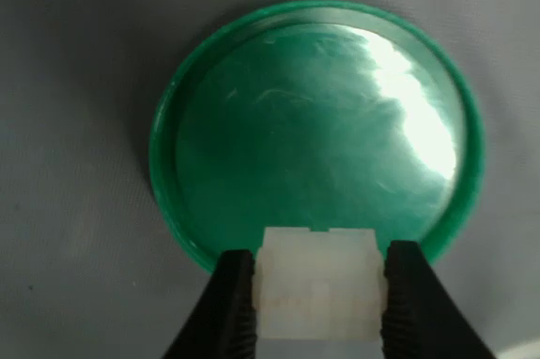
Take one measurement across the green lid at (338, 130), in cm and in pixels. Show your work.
Physical size ≈ 8.5 cm
Edge pixels: (150, 141), (480, 123)
Size in pixels = √((480 - 150)² + (141 - 123)²) = 330 px
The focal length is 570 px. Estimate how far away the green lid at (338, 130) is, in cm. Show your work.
Distance from the camera = focal length · physical size / size in pixels = 570 · 8.5 / 330 = 14.7 cm
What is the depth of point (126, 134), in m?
0.148
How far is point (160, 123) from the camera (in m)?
0.145
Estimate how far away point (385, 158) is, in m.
0.152
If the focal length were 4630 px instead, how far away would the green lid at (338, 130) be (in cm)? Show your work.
Distance from the camera = focal length · physical size / size in pixels = 4630 · 8.5 / 330 = 119.3 cm
